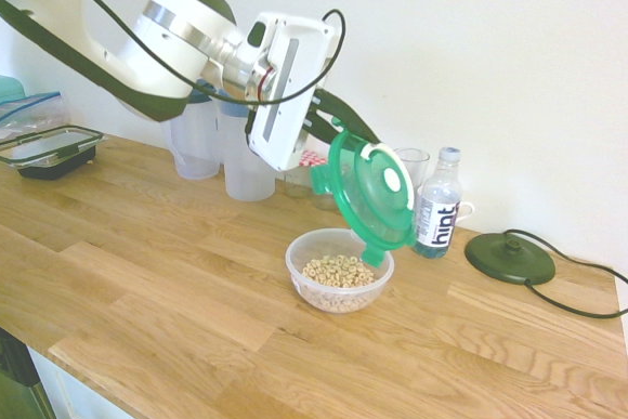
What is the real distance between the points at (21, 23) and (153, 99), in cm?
16.7
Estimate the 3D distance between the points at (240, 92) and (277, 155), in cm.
9.6
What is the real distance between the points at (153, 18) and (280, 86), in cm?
17.0
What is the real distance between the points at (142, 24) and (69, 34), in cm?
13.0
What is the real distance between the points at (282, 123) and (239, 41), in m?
0.12
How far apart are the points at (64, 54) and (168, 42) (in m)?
0.13
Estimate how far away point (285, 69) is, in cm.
52.9
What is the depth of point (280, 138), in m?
0.56
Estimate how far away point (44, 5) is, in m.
0.35
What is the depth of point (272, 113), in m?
0.56
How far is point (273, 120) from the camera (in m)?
0.56
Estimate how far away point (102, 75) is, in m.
0.44
